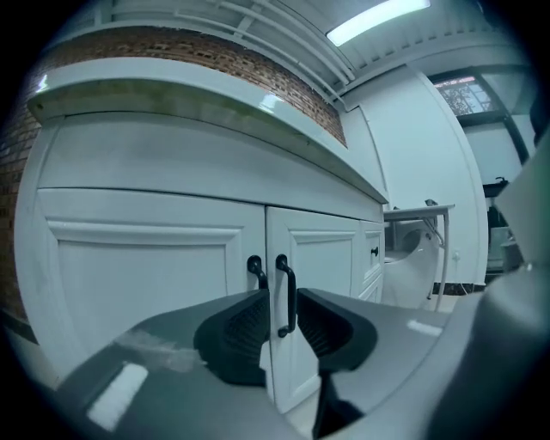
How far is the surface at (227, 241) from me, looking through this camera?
12.6 cm
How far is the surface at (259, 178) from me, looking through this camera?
15.2 cm
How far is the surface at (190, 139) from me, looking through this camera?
10.6 cm
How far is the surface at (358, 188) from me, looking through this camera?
33.8 cm
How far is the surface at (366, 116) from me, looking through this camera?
131.5 cm
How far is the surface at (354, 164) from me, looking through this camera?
25.4 cm
